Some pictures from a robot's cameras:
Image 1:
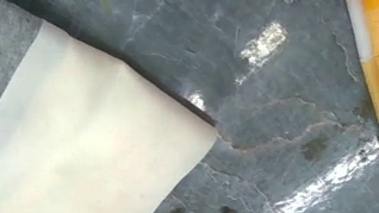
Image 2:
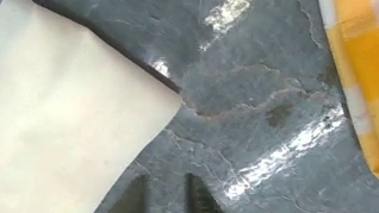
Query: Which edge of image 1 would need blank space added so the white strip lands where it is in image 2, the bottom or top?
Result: bottom
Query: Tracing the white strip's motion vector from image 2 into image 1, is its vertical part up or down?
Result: down
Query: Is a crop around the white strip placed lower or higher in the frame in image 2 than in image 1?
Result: higher
